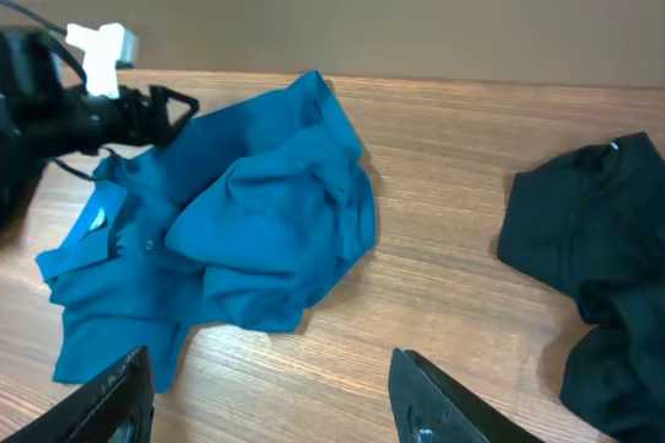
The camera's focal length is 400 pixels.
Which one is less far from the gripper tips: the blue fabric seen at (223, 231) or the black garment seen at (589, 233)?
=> the blue fabric
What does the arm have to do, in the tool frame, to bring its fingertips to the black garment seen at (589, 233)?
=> right: 11.4 inches, down: 3.7 inches, forward: 10.4 inches
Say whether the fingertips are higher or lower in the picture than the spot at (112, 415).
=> higher
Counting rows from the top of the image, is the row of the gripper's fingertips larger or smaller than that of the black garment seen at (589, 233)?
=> larger
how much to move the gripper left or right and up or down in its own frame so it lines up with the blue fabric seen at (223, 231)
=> left: 2.5 inches, down: 4.6 inches
